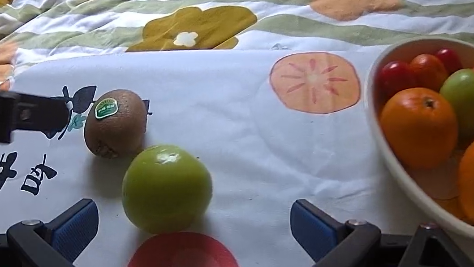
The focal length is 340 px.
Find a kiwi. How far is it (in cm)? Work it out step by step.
Location: (114, 129)
Edge pixels: (84, 123), (146, 123)
Span in pixels = 146 - 84 = 62 px
True span ≈ 4.7 cm
Distance = focal length · true span / span in pixels = 340 · 4.7 / 62 = 25.8 cm
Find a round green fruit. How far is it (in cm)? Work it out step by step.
Location: (166, 183)
Edge pixels: (122, 189), (211, 189)
Span in pixels = 211 - 122 = 89 px
True span ≈ 5.3 cm
Distance = focal length · true span / span in pixels = 340 · 5.3 / 89 = 20.2 cm
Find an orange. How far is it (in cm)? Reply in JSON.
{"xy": [420, 126], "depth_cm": 17.2}
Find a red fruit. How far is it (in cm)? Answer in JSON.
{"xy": [395, 78], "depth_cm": 21.3}
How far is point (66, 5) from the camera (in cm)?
91.1
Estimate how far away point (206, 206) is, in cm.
19.7
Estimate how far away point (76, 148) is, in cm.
27.3
